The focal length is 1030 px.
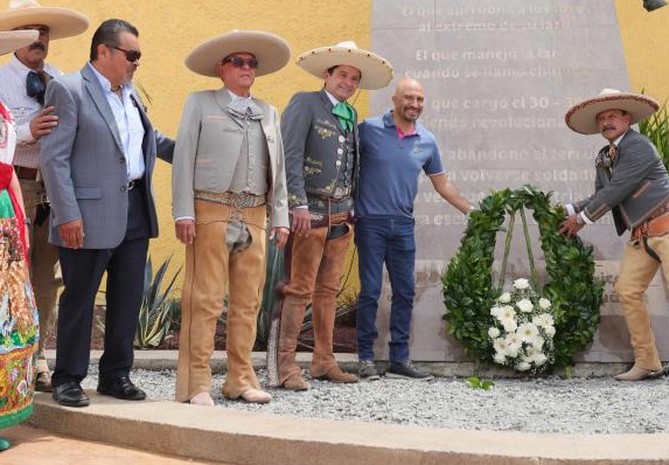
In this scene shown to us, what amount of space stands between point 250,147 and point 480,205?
204cm

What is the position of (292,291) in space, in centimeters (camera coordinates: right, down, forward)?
(-23, 32, 562)

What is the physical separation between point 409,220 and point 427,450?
2.43 meters

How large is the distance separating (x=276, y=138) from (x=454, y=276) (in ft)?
5.77

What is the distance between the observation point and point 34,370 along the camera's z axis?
4.36 m

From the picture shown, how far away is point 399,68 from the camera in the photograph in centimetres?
707

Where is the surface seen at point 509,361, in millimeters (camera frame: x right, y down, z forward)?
(1047, 771, 6188)

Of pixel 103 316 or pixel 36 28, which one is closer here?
pixel 36 28

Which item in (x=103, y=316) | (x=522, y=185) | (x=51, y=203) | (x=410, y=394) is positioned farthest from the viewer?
(x=103, y=316)

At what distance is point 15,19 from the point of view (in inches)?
197

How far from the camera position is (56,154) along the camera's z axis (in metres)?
4.45

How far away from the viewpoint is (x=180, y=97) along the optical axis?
33.1 ft

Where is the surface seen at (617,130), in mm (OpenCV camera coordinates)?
(1675, -606, 6116)

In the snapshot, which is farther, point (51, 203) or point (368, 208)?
point (368, 208)

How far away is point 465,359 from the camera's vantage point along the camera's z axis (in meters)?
6.43

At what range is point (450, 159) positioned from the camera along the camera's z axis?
6904mm

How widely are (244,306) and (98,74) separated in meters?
1.33

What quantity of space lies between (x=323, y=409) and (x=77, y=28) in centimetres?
229

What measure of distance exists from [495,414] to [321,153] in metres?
1.67

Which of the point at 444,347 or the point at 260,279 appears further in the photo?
the point at 444,347

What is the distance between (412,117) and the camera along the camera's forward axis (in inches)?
237

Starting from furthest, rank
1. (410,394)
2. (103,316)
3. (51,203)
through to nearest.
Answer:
(103,316) → (410,394) → (51,203)

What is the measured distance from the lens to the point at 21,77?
16.2 feet
